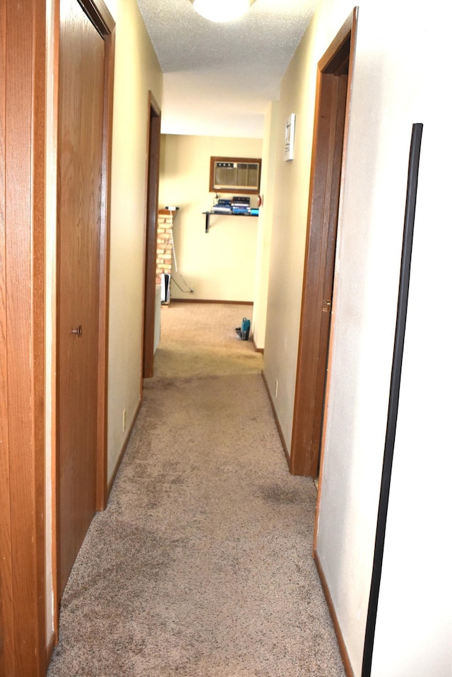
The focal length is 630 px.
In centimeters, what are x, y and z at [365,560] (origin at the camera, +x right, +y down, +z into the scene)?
(38, 61, 174)

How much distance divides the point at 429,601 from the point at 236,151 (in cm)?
882

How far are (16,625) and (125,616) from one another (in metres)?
0.51

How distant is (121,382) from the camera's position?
11.1ft

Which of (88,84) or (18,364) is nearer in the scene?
(18,364)

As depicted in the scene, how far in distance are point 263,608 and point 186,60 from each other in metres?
3.76

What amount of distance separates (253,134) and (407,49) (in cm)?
683

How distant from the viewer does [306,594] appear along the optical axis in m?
2.29

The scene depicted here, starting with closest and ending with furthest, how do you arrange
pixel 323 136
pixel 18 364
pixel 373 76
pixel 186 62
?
pixel 18 364
pixel 373 76
pixel 323 136
pixel 186 62

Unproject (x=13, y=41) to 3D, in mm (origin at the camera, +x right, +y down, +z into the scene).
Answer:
(-492, -690, 1464)

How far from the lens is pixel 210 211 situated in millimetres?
9641

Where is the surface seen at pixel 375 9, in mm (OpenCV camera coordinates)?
(458, -1011, 1938)

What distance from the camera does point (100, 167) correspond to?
2.59 m

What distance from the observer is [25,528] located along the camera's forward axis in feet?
5.39

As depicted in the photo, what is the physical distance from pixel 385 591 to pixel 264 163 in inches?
208

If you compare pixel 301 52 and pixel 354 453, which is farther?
pixel 301 52

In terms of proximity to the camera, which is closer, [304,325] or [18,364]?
[18,364]

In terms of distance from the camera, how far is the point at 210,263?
32.3 feet

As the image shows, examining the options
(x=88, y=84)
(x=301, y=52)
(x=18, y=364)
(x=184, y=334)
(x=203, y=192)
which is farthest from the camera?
(x=203, y=192)

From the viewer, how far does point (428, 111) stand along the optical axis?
138 cm

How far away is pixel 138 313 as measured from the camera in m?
4.11

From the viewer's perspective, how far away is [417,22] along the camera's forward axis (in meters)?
1.48

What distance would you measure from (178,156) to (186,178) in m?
0.34
